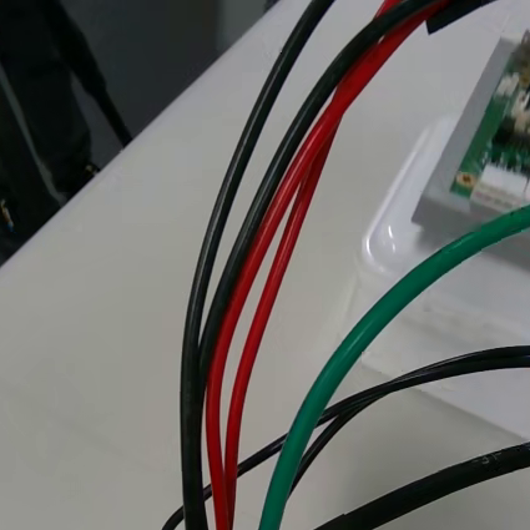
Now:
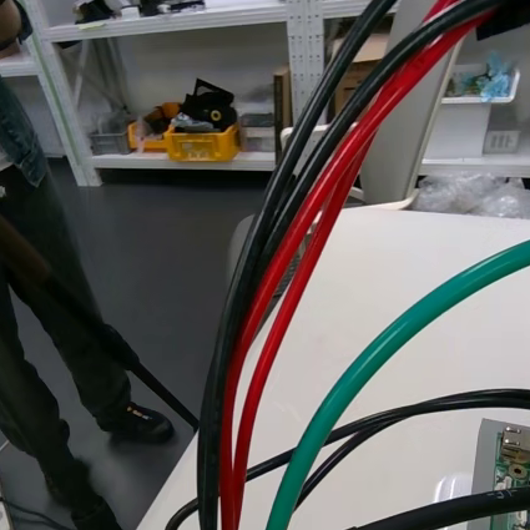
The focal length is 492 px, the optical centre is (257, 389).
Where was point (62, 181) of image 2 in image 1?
out of view
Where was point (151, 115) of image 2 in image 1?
out of view
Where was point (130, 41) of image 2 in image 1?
out of view
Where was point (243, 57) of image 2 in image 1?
out of view
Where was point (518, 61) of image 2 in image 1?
out of view
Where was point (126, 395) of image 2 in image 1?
[85, 150]
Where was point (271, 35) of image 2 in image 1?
out of view
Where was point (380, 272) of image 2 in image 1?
out of view
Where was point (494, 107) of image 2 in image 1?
out of view
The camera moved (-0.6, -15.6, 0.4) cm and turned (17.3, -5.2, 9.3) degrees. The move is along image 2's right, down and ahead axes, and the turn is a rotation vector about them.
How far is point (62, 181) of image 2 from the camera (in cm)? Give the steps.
Match in image 1: out of view, so can't triangulate
Estimated depth ~ 318.2 cm
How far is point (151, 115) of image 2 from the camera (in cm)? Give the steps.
Match in image 1: out of view, so can't triangulate
Estimated depth ~ 288.7 cm
